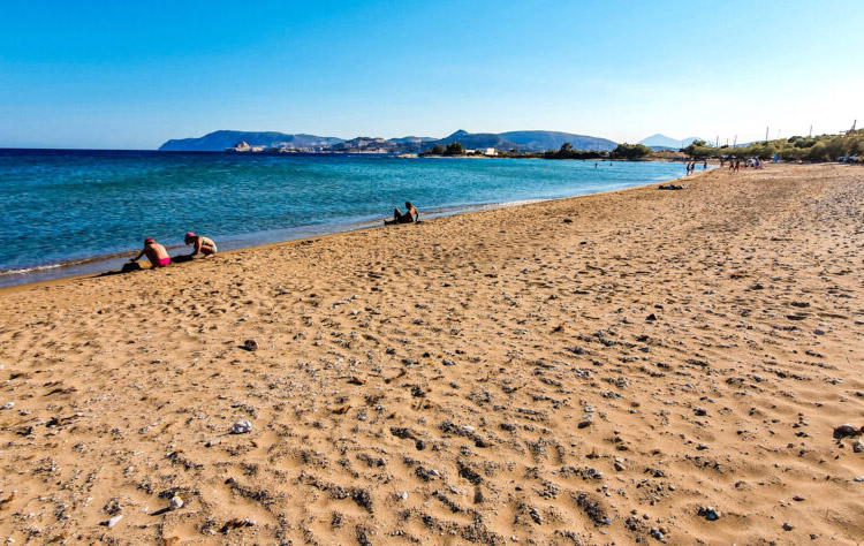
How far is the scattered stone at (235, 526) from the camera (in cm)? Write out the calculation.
Opposite edges: (219, 530), (255, 521)
Actual size: about 26.4 cm
Size in pixels = sqrt((255 - 219)^2 + (530 - 521)^2) = 37 px
Focal length: about 410 px
Distance from the camera = focal length * actual size / size in pixels = 410 * 26.4 / 37 = 292.5 cm
